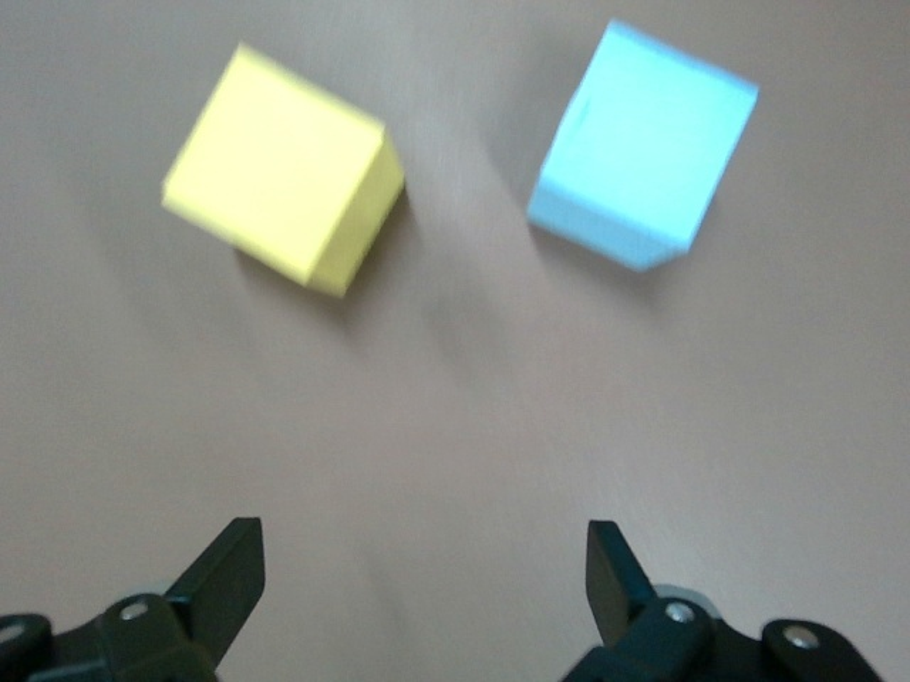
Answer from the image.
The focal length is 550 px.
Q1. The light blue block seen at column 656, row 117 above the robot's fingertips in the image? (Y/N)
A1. Y

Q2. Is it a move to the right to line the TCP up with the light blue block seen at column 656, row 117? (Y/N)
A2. Y

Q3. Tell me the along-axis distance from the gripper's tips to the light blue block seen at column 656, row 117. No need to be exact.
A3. 4 cm

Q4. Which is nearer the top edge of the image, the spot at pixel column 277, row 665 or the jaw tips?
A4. the jaw tips

